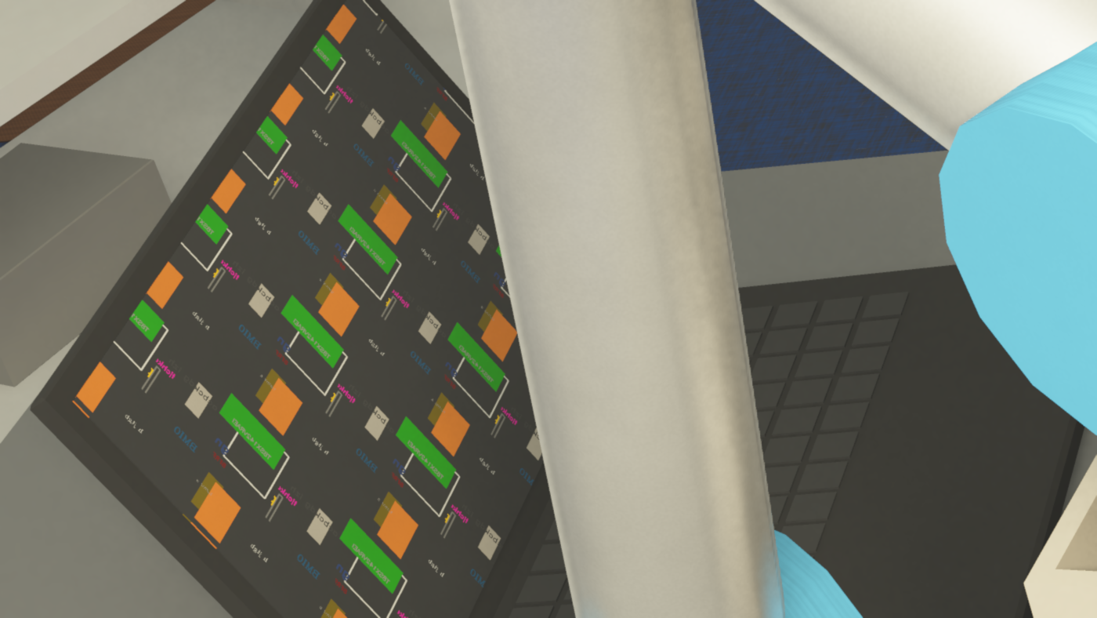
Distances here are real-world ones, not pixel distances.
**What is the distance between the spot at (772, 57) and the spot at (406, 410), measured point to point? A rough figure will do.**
Approximately 8 ft.

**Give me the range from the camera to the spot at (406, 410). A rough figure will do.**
Estimated at 4 ft.

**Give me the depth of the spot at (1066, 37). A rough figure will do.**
It's 2 ft away.

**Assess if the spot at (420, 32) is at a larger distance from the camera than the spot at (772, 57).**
nope

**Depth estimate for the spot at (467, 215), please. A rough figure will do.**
I'd say 4 ft.

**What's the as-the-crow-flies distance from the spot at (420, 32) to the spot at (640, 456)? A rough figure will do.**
It comes to 5 ft.

